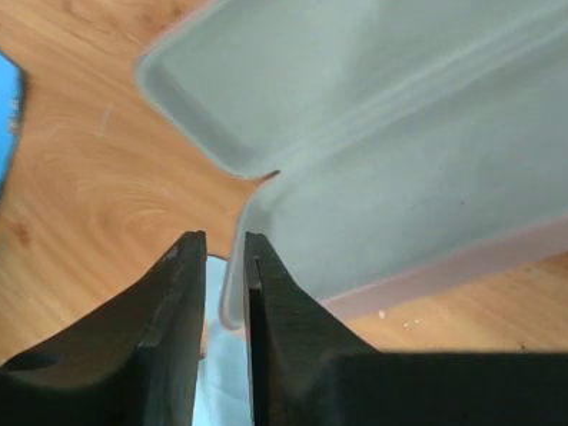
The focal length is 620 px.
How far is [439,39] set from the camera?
200 mm

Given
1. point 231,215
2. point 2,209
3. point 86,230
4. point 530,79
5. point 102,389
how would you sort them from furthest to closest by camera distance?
1. point 2,209
2. point 86,230
3. point 231,215
4. point 530,79
5. point 102,389

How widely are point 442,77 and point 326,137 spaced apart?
1.92 inches

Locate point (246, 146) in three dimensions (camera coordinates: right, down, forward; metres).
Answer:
(-0.015, -0.027, 0.243)

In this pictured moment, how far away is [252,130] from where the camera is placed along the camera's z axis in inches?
9.39

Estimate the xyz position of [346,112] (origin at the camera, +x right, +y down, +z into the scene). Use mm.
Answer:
(23, -37, 226)

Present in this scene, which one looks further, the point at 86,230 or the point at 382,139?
the point at 86,230

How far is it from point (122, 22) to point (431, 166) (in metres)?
0.176

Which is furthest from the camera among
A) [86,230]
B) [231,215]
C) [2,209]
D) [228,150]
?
[2,209]

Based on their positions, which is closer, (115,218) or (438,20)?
(438,20)

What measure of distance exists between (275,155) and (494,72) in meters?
0.088

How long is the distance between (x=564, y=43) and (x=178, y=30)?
12.3 centimetres

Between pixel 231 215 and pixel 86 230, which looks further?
pixel 86 230

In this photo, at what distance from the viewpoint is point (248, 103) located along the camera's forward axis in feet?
0.759

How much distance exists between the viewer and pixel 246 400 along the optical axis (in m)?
0.275

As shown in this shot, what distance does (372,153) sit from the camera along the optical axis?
220 mm

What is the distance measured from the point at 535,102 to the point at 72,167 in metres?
0.242

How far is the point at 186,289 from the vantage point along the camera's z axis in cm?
11.1

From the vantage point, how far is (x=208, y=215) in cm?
28.3

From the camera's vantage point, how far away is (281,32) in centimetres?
21.1

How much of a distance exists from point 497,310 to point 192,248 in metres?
0.131

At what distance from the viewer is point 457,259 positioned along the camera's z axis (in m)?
0.169

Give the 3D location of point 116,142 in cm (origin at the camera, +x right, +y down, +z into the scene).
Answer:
(-8.6, -3.6, 30.9)
